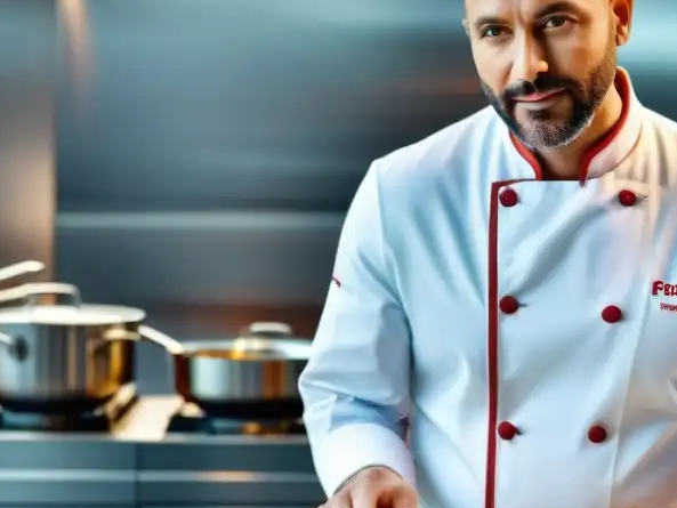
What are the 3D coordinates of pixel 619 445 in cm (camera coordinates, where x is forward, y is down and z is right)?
(261, 29, 43)

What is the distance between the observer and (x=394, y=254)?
108 inches

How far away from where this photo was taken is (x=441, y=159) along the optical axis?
111 inches

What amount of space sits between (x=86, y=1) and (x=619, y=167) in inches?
89.4

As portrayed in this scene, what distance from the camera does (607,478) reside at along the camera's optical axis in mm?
2609

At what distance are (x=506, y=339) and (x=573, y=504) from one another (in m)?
0.27

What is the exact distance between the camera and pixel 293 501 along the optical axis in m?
3.94

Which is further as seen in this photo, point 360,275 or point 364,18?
point 364,18

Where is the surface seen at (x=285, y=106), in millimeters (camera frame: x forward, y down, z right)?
(4592, -395, -141)

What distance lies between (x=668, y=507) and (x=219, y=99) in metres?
2.28

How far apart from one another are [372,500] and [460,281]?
0.45 metres

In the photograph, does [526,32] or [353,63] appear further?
[353,63]

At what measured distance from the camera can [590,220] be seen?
2.65 metres

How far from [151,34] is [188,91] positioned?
0.18 meters

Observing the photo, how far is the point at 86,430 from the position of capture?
4.02 m

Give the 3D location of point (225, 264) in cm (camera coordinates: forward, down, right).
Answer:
(461, 3, -30)

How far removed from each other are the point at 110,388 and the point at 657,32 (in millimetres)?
1663

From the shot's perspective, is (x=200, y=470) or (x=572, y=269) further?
(x=200, y=470)

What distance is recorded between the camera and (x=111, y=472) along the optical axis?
3948 mm

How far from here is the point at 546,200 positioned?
2670 mm

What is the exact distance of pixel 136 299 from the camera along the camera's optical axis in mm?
4610
